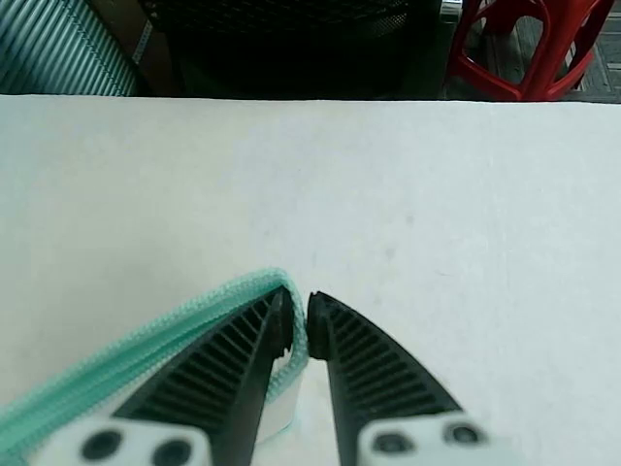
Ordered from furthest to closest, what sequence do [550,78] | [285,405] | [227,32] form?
[550,78], [227,32], [285,405]

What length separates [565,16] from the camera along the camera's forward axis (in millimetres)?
969

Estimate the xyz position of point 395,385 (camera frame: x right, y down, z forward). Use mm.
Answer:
(16, 33, 95)

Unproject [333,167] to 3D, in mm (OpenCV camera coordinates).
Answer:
(10, -58, 382)

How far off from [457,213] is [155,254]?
248 mm

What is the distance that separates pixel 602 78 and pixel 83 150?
4.850 ft

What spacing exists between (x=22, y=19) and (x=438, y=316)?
99.6 cm

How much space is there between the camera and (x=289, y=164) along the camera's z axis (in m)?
0.39

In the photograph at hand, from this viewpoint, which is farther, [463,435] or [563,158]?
[563,158]

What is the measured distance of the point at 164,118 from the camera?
41.1 cm

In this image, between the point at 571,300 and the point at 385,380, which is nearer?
the point at 385,380

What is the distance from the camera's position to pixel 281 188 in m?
0.38

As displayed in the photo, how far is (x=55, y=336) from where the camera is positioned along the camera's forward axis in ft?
1.08

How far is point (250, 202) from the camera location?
1.216 ft

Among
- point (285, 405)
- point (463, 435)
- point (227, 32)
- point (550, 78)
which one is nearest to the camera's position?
point (463, 435)

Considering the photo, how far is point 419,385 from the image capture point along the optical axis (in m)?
0.09

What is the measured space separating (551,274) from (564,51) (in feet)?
3.08

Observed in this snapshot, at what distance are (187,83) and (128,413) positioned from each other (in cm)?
79.0

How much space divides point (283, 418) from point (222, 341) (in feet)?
0.68

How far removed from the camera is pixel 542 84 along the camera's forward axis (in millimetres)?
1130

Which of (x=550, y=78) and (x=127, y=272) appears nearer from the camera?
(x=127, y=272)

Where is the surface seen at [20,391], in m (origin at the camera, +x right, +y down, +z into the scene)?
(-0.216, 0.114, 0.314)

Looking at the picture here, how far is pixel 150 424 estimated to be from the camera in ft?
0.26
